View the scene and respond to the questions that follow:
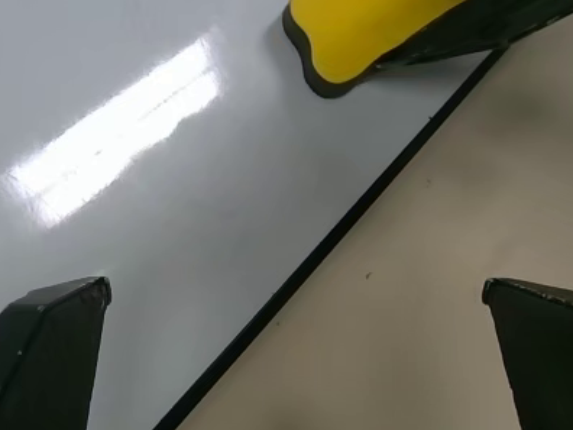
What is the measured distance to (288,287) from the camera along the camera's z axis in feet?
0.56

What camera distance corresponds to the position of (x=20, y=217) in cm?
13.4

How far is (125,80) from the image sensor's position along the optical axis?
15.8cm

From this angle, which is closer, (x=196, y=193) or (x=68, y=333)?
(x=68, y=333)

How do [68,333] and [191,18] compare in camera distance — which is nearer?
[68,333]

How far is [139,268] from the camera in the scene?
0.15 m

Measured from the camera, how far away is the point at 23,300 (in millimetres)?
80

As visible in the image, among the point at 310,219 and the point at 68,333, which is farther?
the point at 310,219

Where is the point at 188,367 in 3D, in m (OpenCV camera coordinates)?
(-0.026, 0.040, 0.148)

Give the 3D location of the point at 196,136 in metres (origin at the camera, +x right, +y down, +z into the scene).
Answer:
(-0.026, -0.023, 0.166)

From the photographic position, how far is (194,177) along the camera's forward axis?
0.16 m

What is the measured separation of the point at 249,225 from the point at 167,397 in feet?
0.18

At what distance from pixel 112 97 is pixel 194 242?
0.04 metres

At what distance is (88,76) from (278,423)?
10.7cm

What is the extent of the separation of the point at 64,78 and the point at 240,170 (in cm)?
5.5

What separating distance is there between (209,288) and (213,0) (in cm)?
9.1

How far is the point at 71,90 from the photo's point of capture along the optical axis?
0.490ft

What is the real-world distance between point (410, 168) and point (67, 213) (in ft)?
0.41

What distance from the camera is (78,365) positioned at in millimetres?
84

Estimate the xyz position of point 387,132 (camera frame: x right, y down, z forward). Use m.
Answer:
(0.035, -0.029, 0.204)

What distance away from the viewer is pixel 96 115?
151mm
